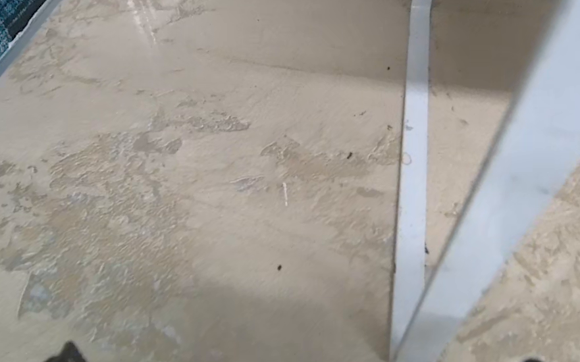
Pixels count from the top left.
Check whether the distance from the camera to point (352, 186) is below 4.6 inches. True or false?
False
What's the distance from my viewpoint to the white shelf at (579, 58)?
49 millimetres from the camera.
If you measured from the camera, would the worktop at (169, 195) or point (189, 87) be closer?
Should be the worktop at (169, 195).
